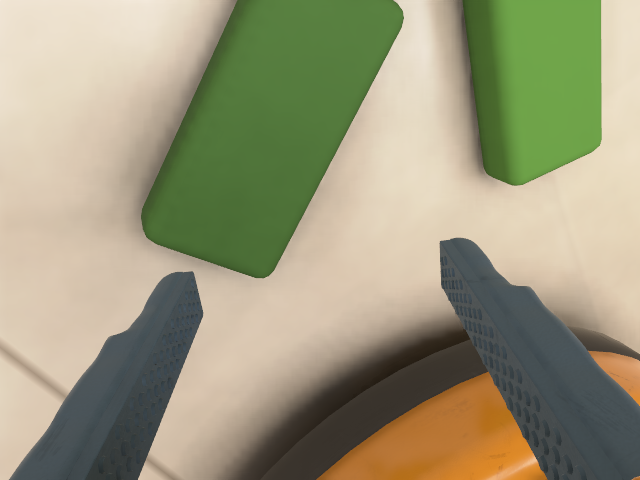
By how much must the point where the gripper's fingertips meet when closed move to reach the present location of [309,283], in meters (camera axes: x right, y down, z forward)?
(-0.006, 0.012, 0.118)

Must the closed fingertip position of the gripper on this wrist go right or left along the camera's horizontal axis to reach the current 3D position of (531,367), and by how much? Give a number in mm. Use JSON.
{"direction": "right", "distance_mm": 42}

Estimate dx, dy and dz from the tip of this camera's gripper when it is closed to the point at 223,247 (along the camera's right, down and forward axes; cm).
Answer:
(-4.3, -0.9, 5.6)

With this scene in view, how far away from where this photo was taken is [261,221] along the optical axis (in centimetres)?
22.5

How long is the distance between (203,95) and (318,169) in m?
0.059

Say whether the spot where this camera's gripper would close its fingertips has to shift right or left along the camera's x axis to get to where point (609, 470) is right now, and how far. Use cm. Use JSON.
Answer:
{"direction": "right", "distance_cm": 4.3}

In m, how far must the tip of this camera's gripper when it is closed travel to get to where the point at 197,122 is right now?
0.085

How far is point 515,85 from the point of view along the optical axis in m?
0.248

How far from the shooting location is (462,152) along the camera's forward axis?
11.43 inches

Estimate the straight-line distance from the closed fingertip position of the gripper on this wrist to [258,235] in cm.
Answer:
6.7

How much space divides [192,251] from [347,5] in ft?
0.399

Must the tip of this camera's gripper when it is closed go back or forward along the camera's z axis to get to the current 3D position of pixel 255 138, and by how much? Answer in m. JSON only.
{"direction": "forward", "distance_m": 0.042}

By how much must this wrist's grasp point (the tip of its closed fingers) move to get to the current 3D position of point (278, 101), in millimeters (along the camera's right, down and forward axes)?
(-17, -70, 40)

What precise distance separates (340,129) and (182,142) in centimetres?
6.8

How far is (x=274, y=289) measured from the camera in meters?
0.279

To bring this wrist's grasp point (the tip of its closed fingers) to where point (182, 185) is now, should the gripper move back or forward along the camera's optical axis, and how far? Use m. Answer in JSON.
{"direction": "forward", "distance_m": 0.039}

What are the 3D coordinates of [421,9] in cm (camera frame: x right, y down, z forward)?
(5.0, -11.4, 24.9)

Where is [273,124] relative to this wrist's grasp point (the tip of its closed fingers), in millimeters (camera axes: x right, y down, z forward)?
(-19, -61, 43)

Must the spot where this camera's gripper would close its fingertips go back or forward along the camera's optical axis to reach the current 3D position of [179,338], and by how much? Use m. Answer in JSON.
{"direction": "back", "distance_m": 0.027}

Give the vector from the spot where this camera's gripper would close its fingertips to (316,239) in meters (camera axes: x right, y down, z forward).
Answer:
(-0.002, -0.013, 0.109)
